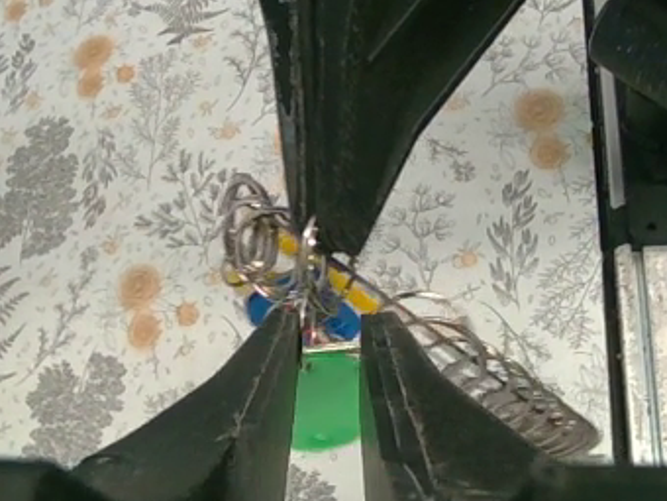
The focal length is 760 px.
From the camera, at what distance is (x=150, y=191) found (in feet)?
2.23

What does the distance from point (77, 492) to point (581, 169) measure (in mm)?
571

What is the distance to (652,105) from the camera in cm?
51.1

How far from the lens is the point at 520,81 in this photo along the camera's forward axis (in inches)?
24.30

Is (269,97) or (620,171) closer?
(620,171)

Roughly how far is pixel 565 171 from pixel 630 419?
188mm

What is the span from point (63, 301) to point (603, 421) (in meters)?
0.44

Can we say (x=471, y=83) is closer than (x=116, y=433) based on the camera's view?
No

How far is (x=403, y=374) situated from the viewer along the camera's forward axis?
0.11 m

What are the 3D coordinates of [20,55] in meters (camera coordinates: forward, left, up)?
(0.807, 0.333, 0.207)

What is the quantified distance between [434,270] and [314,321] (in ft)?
1.39

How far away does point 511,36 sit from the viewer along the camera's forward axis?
63.8 cm

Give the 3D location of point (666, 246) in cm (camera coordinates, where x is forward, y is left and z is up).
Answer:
(52.8, -23.2, 0.3)

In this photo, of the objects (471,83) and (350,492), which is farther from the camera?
(471,83)

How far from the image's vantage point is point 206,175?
66.8 cm

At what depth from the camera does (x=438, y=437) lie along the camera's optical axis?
8.5cm

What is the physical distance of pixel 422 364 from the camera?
110 millimetres

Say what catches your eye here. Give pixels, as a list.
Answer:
- thin silvery keyring (250, 224)
- green tag (326, 411)
